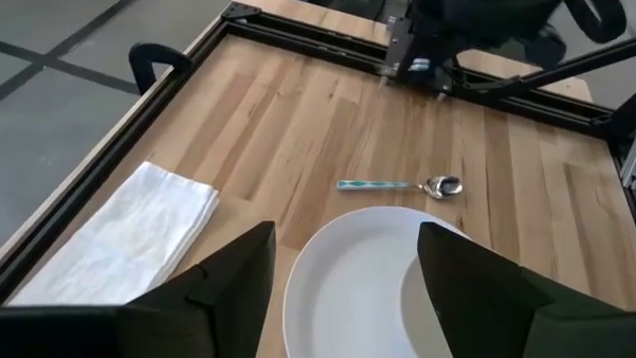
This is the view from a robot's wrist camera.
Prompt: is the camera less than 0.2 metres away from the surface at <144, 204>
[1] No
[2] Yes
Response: [1] No

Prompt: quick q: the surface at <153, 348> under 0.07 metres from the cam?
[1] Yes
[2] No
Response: [1] Yes

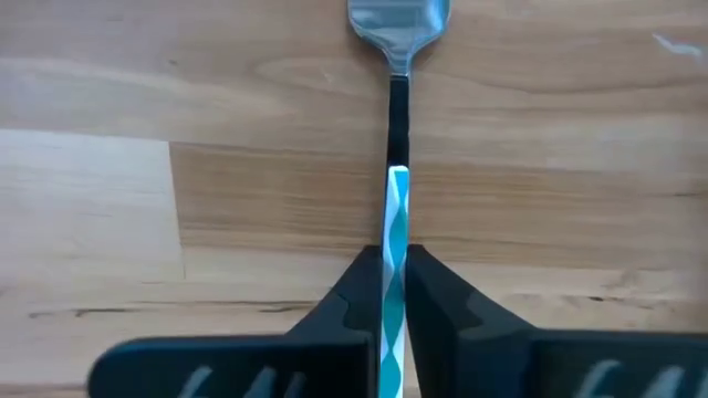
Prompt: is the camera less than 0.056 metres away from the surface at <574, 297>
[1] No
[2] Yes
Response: [1] No

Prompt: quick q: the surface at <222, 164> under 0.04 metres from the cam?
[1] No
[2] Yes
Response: [1] No

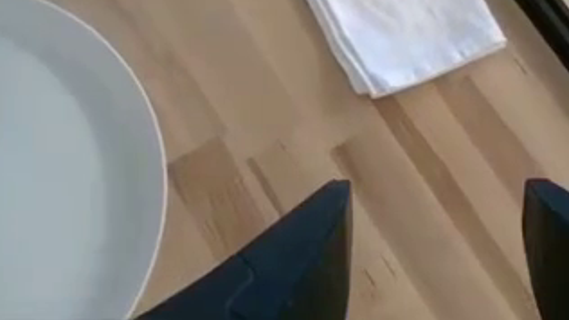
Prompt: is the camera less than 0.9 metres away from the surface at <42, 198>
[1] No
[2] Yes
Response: [2] Yes

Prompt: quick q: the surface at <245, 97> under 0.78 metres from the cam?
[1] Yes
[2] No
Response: [1] Yes

